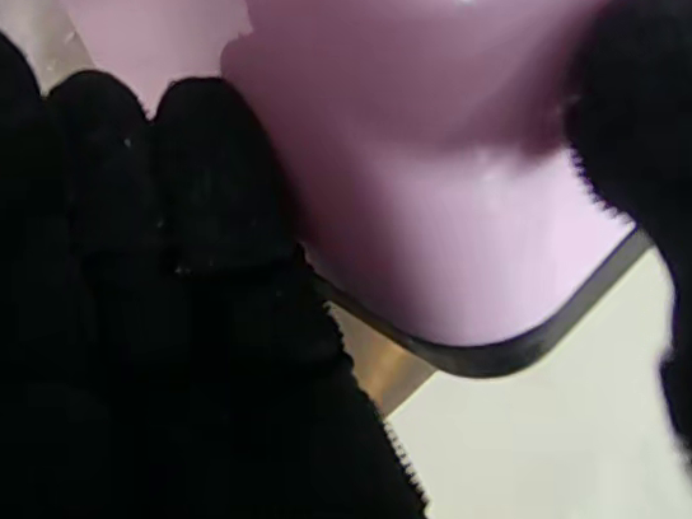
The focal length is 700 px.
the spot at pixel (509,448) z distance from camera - 48 cm
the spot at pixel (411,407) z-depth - 49 cm
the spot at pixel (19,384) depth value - 8 cm
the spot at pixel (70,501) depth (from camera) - 7 cm
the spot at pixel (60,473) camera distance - 8 cm
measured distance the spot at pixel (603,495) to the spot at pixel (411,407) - 12 cm
